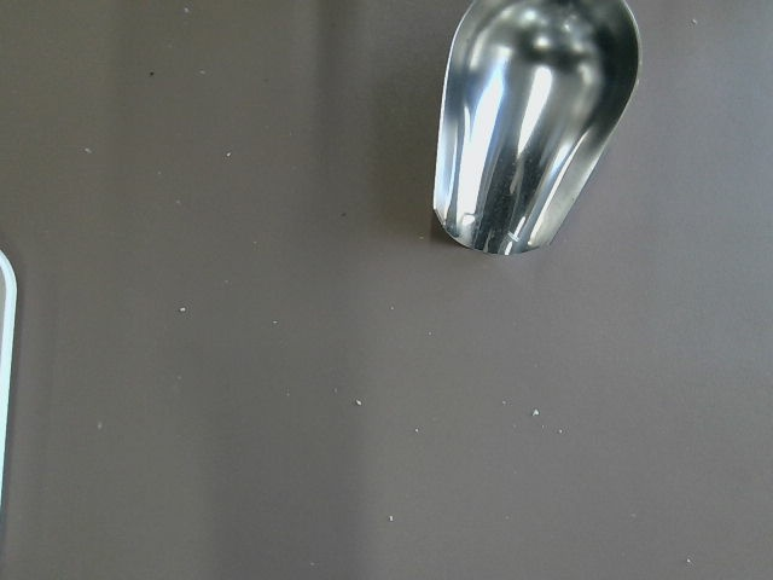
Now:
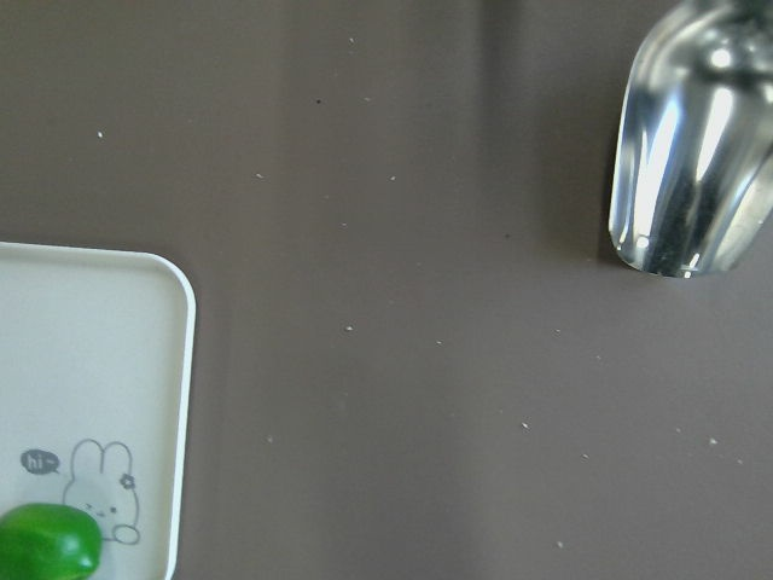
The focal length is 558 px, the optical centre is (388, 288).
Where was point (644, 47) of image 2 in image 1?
[464, 25]
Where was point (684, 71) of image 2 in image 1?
[507, 51]
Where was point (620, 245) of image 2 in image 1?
[445, 224]
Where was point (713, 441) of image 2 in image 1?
[536, 412]
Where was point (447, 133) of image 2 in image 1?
[284, 108]
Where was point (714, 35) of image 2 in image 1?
[534, 15]
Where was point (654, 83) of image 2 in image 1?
[475, 62]
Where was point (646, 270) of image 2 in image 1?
[474, 247]
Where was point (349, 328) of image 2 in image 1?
[183, 308]
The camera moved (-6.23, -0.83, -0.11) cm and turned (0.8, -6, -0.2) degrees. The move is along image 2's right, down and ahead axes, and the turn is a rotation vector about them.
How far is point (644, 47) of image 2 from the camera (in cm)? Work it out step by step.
Same point in image 1: (464, 25)
Lens distortion: small
Corrected for the turn = (464, 25) rotated by (-0.8, 6, 0.2) degrees = (525, 30)
Parallax in x = 525 - 644 = -119 px
Pixels from centre = 525 - 388 = 137 px
Depth = (focal length × move right - pixels from centre × move ahead) / parallax = (558 × (-6.23) - 137 × (-0.11)) / (-119) = (-3476.34 - (-15.07)) / (-119) = -3461.27 / (-119) = 29.1 cm
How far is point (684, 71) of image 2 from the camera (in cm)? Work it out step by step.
Same point in image 1: (507, 51)
Lens distortion: small
Corrected for the turn = (507, 51) rotated by (-0.8, 6, 0.2) degrees = (570, 54)
Parallax in x = 570 - 684 = -114 px
Pixels from centre = 570 - 388 = 182 px
Depth = (focal length × move right - pixels from centre × move ahead) / parallax = (558 × (-6.23) - 182 × (-0.11)) / (-114) = (-3476.34 - (-20.02)) / (-114) = -3456.32 / (-114) = 30.3 cm
